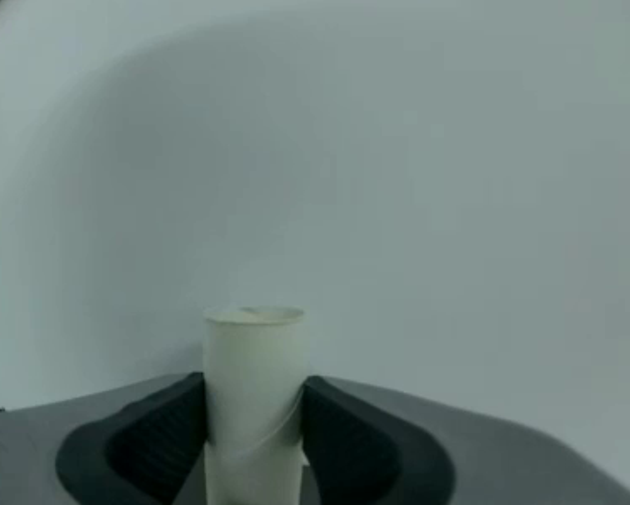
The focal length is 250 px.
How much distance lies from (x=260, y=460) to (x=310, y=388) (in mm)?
41

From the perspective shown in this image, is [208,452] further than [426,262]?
No

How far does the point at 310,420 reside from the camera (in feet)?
0.32

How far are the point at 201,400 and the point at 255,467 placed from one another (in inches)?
1.57

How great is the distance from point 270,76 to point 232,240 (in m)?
0.12

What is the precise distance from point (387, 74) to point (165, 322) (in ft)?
0.72

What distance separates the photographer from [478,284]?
145 mm

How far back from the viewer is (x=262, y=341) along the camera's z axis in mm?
85

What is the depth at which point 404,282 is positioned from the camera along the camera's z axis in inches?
5.62

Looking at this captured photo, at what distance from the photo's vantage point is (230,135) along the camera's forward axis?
0.15 metres

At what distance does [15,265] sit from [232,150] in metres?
0.22

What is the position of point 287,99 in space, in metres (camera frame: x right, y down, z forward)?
(-0.014, -0.099, 0.151)

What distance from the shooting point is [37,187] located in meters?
0.13

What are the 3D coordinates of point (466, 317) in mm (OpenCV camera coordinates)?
(89, 37, 143)

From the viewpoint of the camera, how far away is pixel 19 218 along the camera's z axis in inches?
5.05

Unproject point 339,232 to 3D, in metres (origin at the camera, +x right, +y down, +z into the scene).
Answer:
(0.014, -0.011, 0.145)

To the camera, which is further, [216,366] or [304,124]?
[304,124]

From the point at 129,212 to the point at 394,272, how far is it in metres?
0.17

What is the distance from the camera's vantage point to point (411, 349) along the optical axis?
0.459 ft

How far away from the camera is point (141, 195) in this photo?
143mm
